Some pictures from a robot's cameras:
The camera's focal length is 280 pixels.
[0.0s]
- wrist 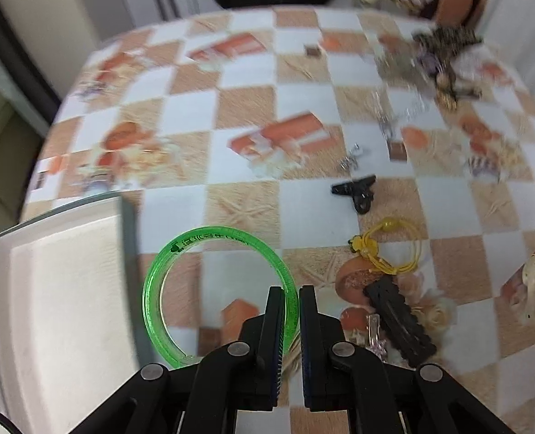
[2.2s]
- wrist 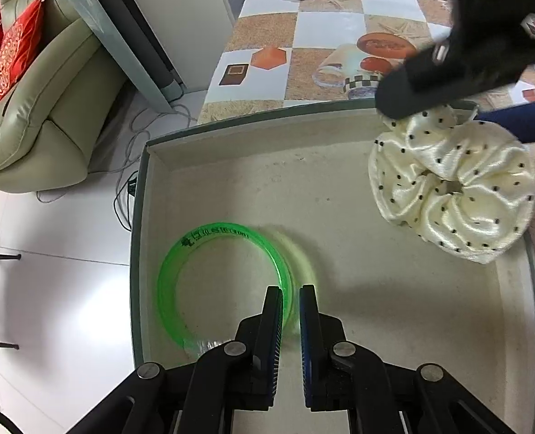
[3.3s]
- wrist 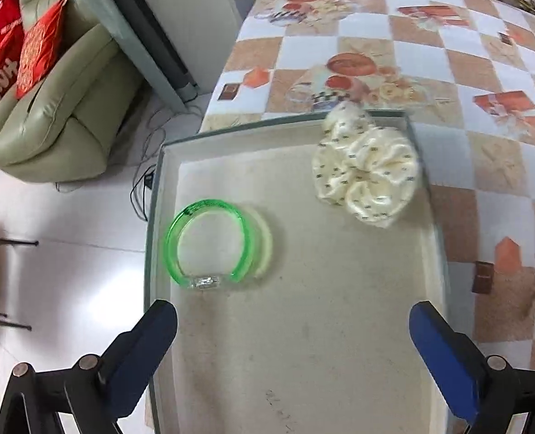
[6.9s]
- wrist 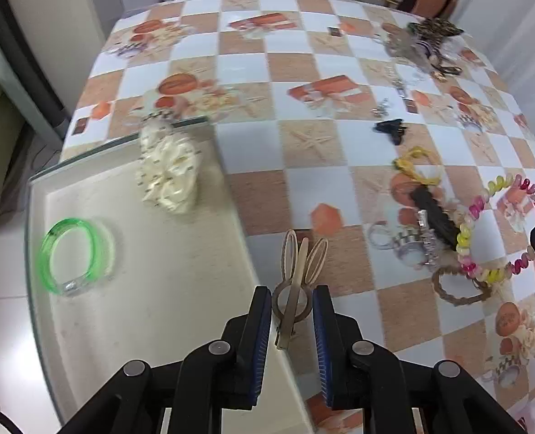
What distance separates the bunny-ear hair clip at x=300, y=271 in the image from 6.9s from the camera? 12.7 cm.
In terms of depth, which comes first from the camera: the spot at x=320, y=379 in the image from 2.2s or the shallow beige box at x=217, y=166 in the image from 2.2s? The spot at x=320, y=379 in the image from 2.2s.
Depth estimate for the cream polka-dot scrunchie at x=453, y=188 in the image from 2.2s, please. 11.7 cm.
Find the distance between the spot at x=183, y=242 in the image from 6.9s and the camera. 23.7 cm.
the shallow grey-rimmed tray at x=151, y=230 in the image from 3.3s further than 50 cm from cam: Nope.
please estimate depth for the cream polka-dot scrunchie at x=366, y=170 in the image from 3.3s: 17.4 cm.
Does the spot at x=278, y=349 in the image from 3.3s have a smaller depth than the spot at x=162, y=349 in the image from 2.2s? Nope.
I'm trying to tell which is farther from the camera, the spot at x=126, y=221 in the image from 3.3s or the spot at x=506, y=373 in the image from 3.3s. The spot at x=126, y=221 in the image from 3.3s.
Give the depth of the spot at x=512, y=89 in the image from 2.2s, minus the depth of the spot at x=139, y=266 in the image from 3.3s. -73.4 cm.
